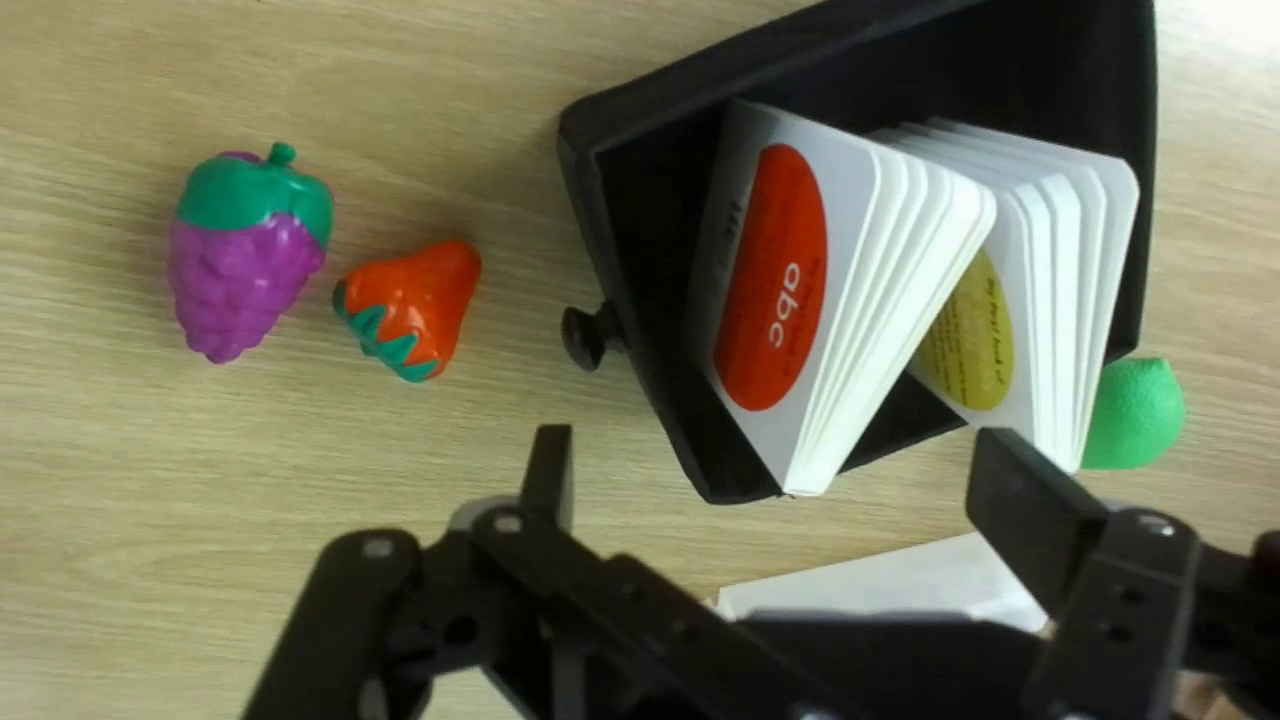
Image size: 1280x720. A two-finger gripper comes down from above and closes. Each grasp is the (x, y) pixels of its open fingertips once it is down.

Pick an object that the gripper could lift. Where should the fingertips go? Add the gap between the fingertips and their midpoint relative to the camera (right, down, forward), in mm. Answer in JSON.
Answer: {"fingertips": [[139, 302], [379, 201]], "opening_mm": 87, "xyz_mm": [-126, -37, 243]}

